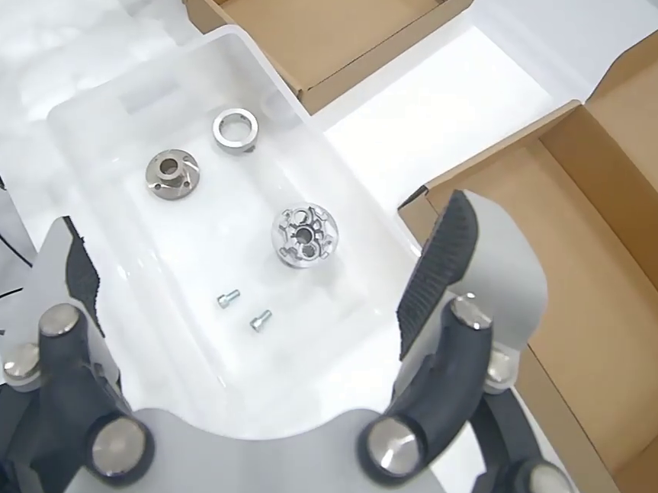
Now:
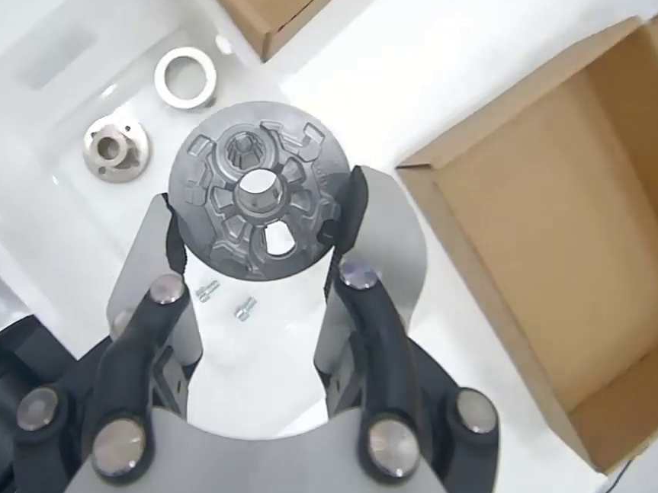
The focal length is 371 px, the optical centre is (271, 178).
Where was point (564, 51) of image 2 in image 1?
[527, 133]
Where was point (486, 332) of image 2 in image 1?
hidden
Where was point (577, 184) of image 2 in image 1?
[560, 240]
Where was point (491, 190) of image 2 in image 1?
hidden
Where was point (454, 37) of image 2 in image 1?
[439, 120]
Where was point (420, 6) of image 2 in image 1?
[411, 98]
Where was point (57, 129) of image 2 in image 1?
[131, 153]
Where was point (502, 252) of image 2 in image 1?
hidden
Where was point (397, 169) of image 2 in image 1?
[397, 209]
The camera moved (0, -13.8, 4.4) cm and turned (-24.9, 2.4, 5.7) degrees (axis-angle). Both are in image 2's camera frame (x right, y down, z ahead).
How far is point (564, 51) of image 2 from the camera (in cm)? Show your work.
Match in image 1: (527, 133)
Lens distortion: too large to triangulate
Depth ≈ 31.7 cm
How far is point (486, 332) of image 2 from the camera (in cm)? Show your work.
Match in image 1: hidden, so can't triangulate
Depth ≈ 34.1 cm
